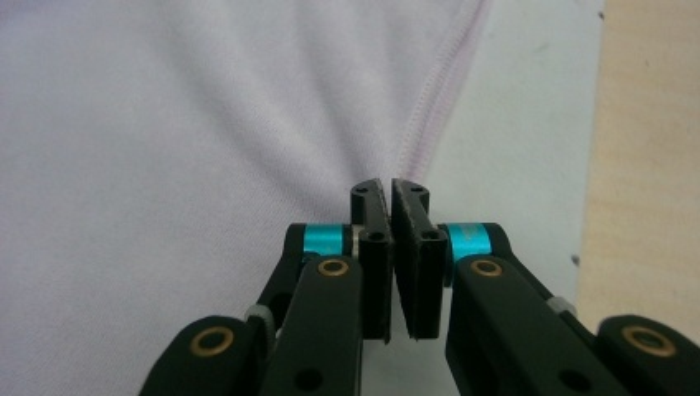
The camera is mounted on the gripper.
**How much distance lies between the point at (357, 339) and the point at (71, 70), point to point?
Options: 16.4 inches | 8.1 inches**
8.1 inches

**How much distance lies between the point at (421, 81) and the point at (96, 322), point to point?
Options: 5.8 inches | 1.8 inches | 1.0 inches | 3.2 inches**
5.8 inches

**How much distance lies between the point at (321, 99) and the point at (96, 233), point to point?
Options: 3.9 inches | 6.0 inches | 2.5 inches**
3.9 inches

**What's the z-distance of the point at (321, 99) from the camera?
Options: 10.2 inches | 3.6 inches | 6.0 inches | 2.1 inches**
6.0 inches

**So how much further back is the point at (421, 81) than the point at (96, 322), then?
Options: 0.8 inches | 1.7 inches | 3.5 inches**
1.7 inches

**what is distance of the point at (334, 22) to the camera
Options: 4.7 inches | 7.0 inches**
7.0 inches

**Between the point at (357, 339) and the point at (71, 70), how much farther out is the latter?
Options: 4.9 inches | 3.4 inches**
4.9 inches

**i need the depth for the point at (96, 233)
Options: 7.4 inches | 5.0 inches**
5.0 inches

